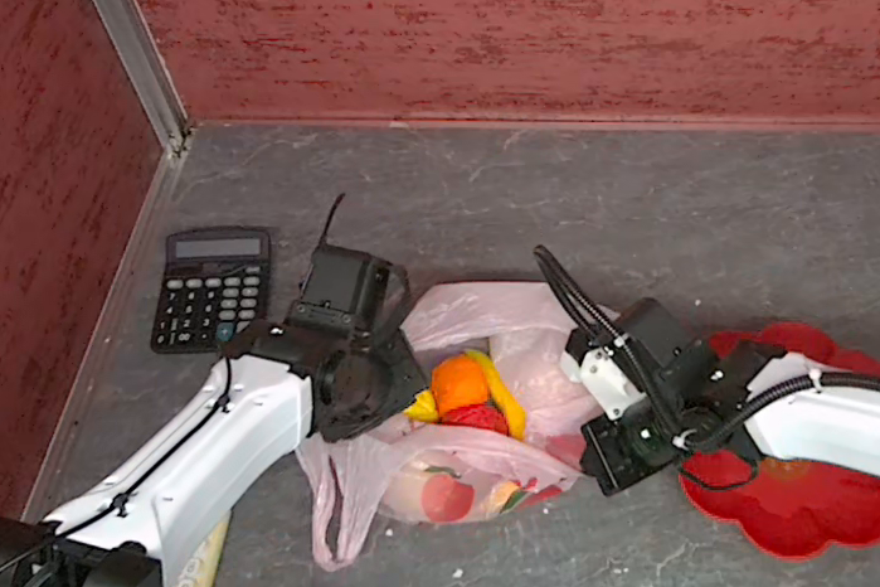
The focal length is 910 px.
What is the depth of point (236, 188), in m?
1.18
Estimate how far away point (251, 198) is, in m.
1.16
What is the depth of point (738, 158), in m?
1.21
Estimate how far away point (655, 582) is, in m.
0.86
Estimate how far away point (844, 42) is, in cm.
116.2
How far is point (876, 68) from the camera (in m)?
1.20
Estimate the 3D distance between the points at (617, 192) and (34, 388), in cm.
69.7
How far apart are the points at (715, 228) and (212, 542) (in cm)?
65.7
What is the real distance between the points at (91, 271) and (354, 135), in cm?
35.9
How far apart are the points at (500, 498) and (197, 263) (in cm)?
46.0
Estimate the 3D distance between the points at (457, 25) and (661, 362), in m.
0.59
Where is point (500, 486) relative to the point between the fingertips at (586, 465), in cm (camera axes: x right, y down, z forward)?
-8.3, 1.6, -1.8
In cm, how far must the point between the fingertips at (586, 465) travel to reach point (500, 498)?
8.9
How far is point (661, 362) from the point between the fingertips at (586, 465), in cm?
22.3
